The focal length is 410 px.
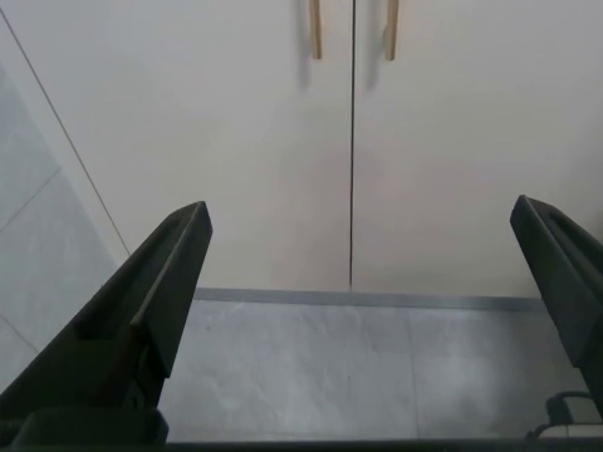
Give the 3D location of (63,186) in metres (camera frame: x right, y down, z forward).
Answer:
(-0.365, -0.061, 0.654)

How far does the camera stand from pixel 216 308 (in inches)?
37.55

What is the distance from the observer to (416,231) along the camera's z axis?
669 millimetres

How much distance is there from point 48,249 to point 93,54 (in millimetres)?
295

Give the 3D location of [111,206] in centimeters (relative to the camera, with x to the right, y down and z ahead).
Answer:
(-31.2, -3.2, 69.7)

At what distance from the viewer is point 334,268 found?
0.757m

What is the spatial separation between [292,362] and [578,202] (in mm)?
598

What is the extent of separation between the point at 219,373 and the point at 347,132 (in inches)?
22.20

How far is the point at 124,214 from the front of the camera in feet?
2.314

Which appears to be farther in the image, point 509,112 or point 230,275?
point 230,275

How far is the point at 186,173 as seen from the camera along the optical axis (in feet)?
2.073

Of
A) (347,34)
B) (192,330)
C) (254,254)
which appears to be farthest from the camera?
(192,330)

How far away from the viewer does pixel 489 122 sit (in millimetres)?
514

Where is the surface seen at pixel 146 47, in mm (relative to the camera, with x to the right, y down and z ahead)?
(-183, -212, 500)

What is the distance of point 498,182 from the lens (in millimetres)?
579

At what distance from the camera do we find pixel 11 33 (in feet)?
1.661

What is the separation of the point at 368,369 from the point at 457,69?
1.927 ft

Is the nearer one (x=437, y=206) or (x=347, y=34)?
(x=347, y=34)

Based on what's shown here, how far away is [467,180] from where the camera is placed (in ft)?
1.909

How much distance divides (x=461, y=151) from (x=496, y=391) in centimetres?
49.1

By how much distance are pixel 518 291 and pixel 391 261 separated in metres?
0.261

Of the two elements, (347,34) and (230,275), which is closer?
(347,34)

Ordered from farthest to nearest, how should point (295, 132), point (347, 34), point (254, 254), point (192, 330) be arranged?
point (192, 330)
point (254, 254)
point (295, 132)
point (347, 34)
